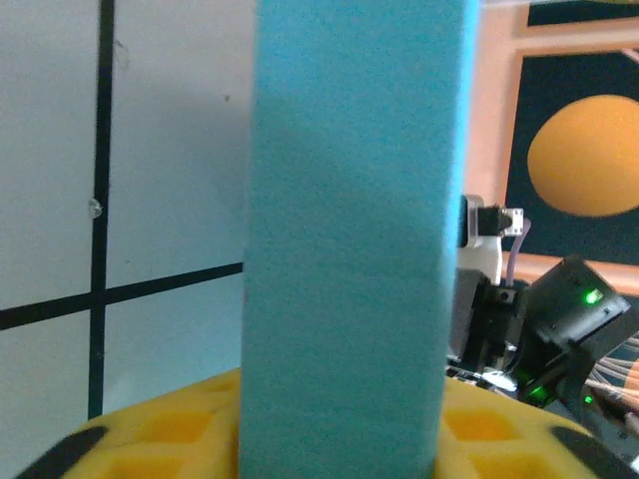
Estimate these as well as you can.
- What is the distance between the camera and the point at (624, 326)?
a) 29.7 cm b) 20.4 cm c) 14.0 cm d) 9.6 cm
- a
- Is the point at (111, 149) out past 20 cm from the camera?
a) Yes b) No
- b
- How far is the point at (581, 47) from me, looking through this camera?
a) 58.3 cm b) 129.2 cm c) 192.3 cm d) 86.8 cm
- a
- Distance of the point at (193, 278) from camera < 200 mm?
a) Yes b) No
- a
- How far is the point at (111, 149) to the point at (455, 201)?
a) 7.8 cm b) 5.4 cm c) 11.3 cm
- a
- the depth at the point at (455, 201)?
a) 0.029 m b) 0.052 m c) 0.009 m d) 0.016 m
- b
